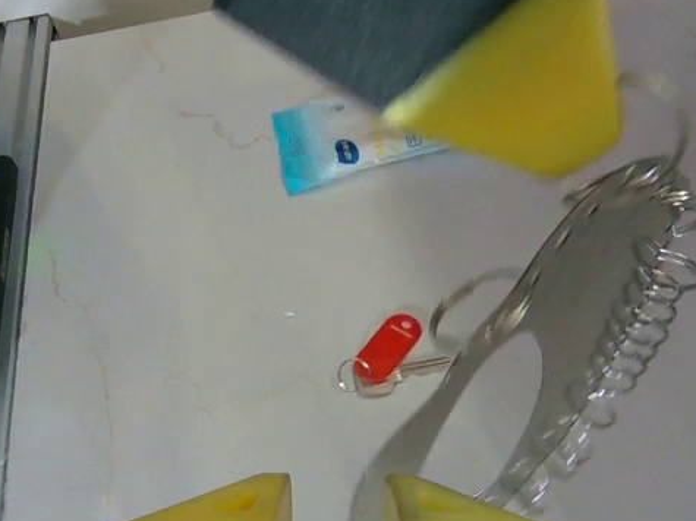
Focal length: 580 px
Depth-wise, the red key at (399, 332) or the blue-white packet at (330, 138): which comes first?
The red key.
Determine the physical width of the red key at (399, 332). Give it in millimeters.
21 mm.
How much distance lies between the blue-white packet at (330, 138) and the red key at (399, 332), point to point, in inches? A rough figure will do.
6 in.
